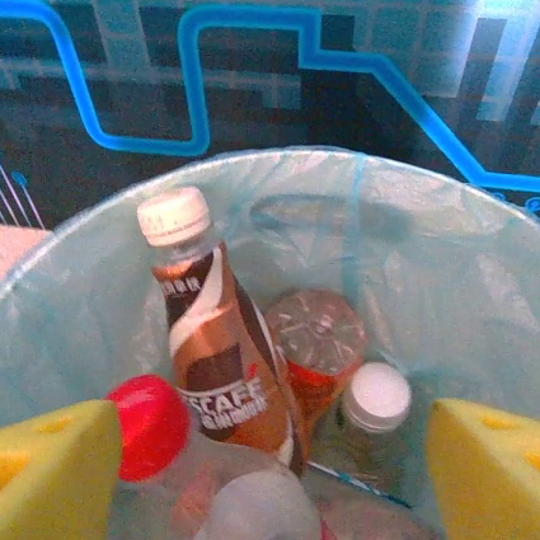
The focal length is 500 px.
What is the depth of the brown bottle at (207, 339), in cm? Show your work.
Actual span ≈ 4.9 cm
Edges: (169, 352), (264, 322)
Span in pixels = sqrt((264 - 169)^2 + (352 - 322)^2) = 100 px
Depth = focal length * actual span / span in pixels = 500 * 4.9 / 100 = 24.5 cm
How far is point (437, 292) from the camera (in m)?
0.260
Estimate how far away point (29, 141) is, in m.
0.534
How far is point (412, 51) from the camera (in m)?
0.385
